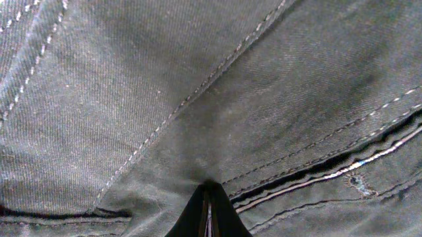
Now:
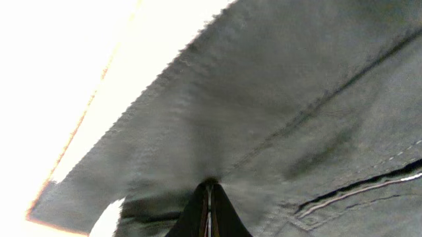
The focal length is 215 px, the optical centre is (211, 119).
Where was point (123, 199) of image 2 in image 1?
out of view
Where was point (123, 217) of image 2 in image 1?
out of view
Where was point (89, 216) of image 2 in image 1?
out of view
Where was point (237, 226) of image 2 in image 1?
on the gripper
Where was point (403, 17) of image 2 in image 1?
out of view
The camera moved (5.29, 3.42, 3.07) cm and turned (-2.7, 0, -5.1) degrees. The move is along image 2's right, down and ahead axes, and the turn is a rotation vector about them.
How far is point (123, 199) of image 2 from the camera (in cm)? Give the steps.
Same point in image 1: out of view, so can't triangulate
Depth by eye ≈ 10.0 cm
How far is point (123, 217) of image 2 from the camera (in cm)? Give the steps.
Same point in image 1: out of view, so can't triangulate
Depth by eye ≈ 10.8 cm
